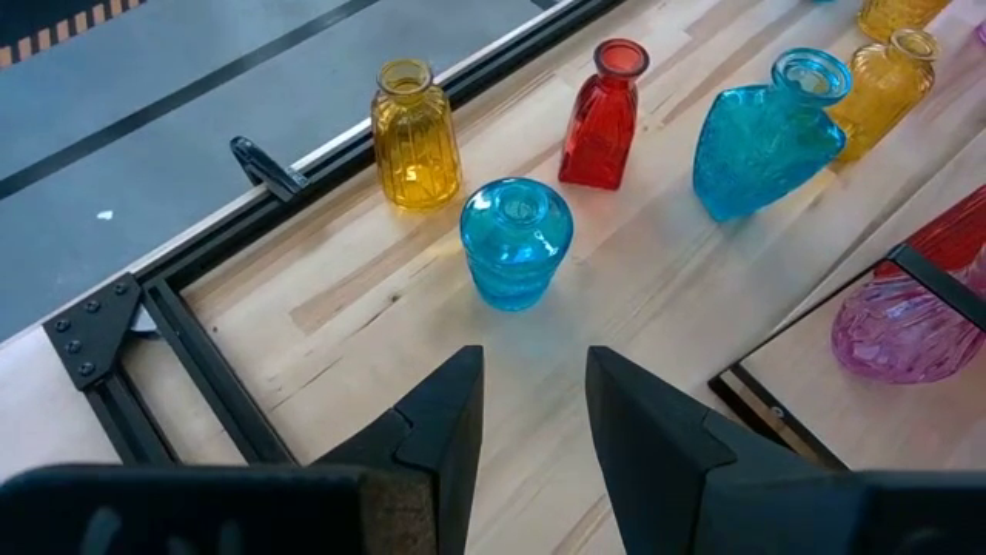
(1) Is the yellow vase at pixel [419, 171] within a 0.14 m straight-line reach from the fingertips of the gripper? Answer yes or no.
Solution: No.
(2) If the robot picked up the yellow vase at pixel [419, 171], would it need to carry it left or right to reach the slim red vase at pixel [604, 114]?
Solution: Right.
